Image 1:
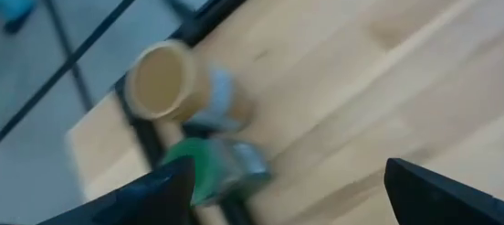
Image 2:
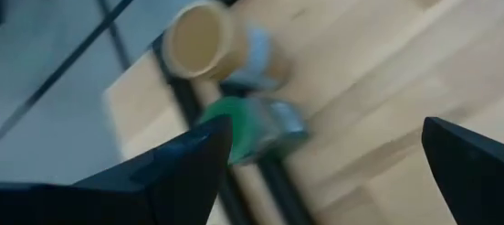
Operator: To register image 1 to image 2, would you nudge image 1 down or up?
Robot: up
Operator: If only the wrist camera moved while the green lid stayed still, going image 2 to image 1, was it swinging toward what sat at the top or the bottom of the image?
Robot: the top
